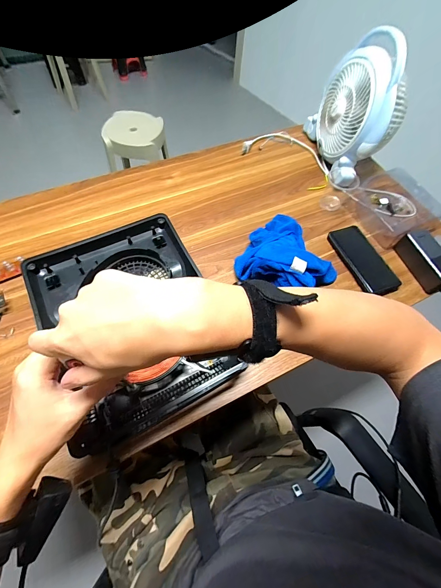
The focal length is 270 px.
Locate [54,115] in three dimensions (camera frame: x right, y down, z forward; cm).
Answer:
(-128.0, -137.7, 211.8)

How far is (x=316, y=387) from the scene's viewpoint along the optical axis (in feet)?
2.76

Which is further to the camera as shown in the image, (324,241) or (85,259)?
(324,241)

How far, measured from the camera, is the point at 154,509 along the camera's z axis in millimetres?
498

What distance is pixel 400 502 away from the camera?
1.486 feet

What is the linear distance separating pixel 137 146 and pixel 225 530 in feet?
4.35

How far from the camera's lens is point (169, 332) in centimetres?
18.4

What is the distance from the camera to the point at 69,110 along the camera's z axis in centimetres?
212.3

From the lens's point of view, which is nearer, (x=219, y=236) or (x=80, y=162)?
(x=219, y=236)

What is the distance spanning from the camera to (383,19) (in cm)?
135.8

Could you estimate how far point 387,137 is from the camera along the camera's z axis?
2.129ft

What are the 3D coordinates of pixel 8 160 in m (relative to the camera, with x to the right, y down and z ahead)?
(-1.621, -1.016, 2.091)

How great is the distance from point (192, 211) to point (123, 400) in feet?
1.39

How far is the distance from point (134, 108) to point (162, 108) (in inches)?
9.32

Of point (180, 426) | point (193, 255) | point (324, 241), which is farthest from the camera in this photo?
point (324, 241)

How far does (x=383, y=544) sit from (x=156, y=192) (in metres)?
0.69

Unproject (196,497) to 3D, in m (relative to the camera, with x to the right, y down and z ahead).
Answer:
(-0.044, 0.372, 0.501)

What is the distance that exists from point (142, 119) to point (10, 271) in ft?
3.45

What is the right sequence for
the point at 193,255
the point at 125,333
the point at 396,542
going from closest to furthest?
the point at 125,333 → the point at 396,542 → the point at 193,255

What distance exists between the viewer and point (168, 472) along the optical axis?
542 mm

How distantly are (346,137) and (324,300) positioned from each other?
612 millimetres

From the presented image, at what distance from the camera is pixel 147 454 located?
21.90 inches

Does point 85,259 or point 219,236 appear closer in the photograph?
point 85,259
